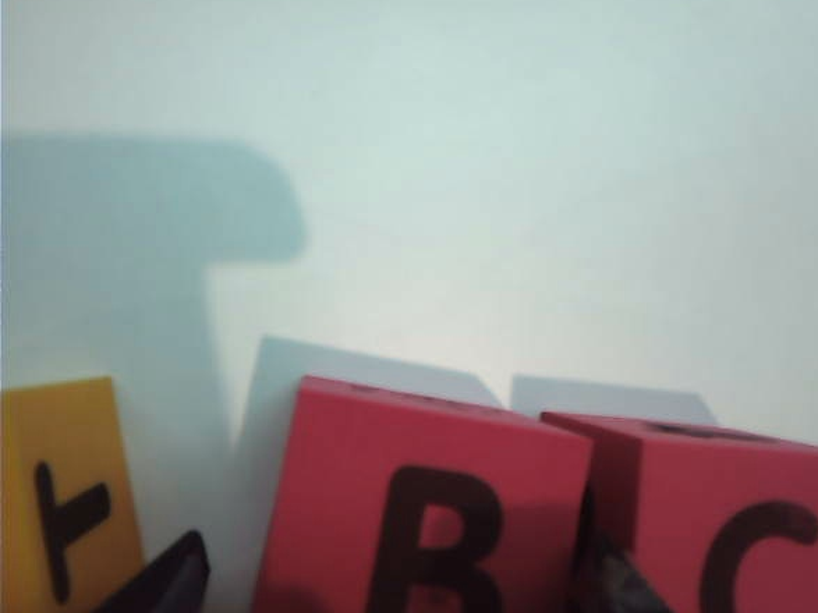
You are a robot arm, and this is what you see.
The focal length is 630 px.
> the orange-red block @ [747, 531] less than 1 in from the end effector fingertips
True or false?
False.
